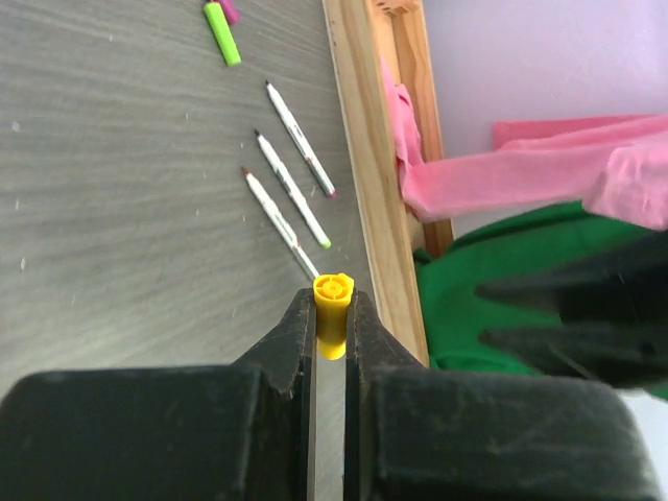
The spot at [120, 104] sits 23.2 centimeters from the camera.
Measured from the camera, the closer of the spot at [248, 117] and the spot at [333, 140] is the spot at [248, 117].
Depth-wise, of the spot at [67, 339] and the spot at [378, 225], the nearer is the spot at [67, 339].
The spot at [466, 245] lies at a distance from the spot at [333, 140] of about 25.4 centimeters.
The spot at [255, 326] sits 31.6 centimeters from the camera.
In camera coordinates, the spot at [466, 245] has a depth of 57.8 centimeters.
